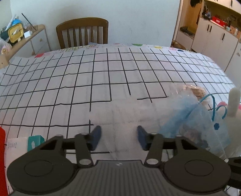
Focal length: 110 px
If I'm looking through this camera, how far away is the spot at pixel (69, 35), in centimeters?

It's roughly 83.0cm from the lens.

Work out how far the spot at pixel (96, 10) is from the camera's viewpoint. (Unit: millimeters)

Maybe 748mm.

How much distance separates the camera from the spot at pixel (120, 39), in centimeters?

101.1cm from the camera.

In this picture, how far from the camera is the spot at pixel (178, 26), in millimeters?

It's roughly 2215mm from the lens.

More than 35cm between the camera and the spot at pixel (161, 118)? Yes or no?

no

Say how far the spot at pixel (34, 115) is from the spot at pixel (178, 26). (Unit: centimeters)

About 318.1cm apart.

